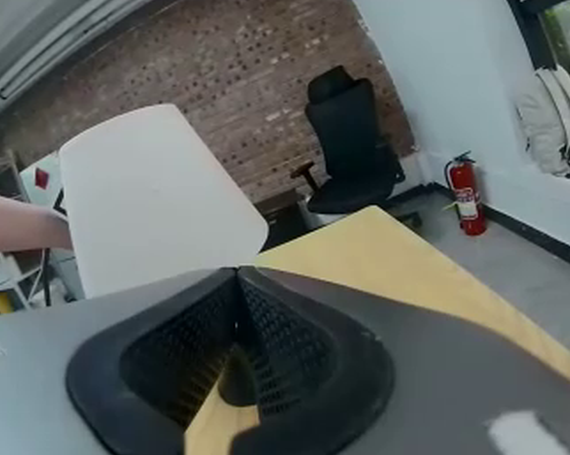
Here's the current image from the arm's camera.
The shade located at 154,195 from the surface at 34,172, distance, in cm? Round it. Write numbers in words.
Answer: two hundred thirty-five centimetres
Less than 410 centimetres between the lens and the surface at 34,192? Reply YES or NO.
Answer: YES
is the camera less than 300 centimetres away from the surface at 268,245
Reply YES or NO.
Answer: YES
